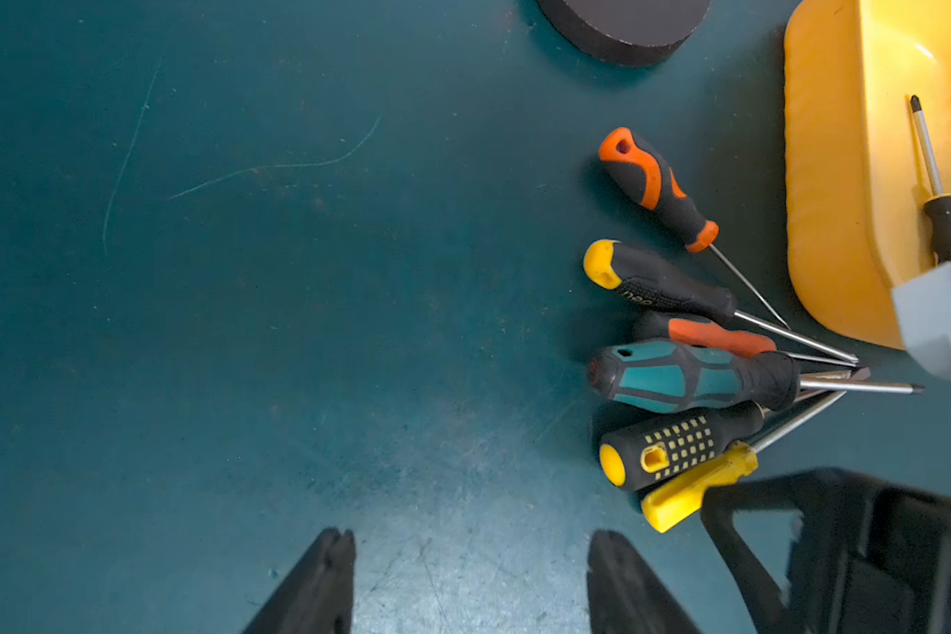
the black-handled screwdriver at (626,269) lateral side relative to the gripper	right
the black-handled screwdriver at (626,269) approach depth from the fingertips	15.5 cm
